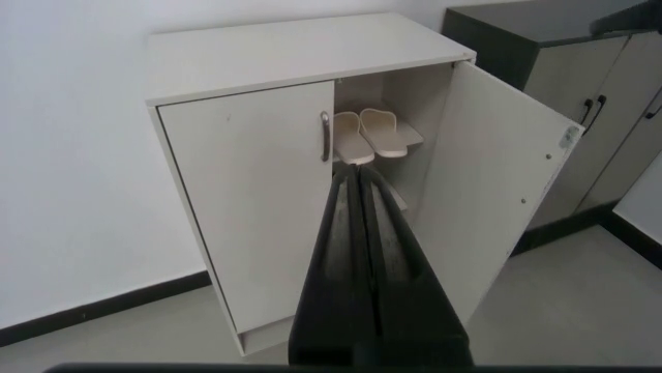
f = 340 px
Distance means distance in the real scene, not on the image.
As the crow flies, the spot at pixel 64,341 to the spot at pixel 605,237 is 209.1 cm.
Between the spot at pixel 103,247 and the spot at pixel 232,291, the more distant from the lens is the spot at pixel 103,247.
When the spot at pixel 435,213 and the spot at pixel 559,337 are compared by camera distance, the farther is the spot at pixel 559,337.
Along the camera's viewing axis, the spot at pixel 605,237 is 144.8 cm out.
